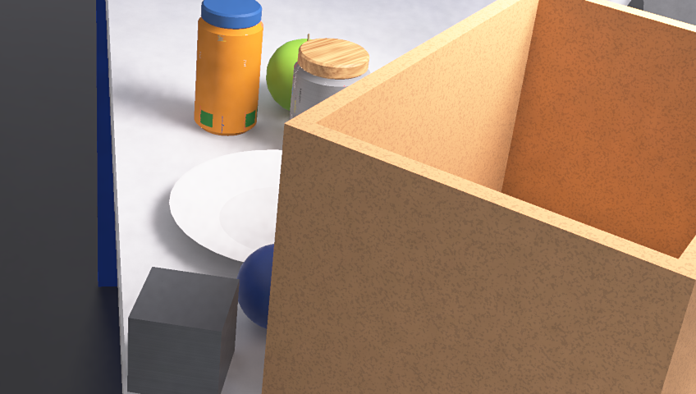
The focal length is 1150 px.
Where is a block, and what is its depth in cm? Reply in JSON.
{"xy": [181, 333], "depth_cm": 77.6}
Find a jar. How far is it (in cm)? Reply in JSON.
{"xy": [228, 66], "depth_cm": 111.3}
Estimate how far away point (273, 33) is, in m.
1.406
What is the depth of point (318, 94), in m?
1.086
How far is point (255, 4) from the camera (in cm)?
112.1
